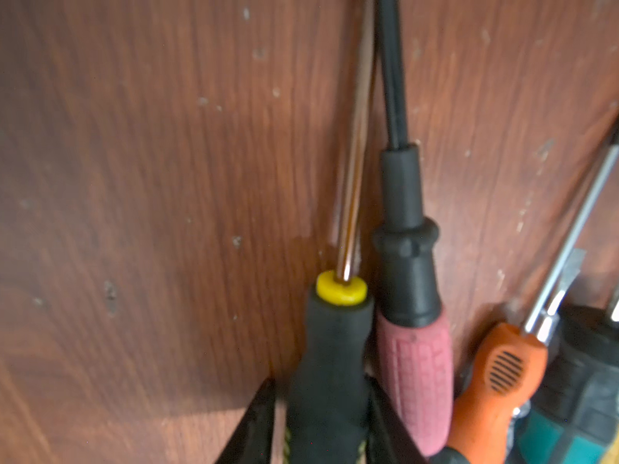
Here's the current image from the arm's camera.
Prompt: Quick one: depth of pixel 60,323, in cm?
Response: 8.0cm.

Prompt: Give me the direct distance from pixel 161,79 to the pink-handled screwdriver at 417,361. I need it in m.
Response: The distance is about 0.091m.

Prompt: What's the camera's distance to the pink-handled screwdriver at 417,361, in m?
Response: Close to 0.070m.

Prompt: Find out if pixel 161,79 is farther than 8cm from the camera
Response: no

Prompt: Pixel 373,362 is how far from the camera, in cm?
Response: The camera is 9.1cm from pixel 373,362.

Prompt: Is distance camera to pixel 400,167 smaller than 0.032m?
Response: no

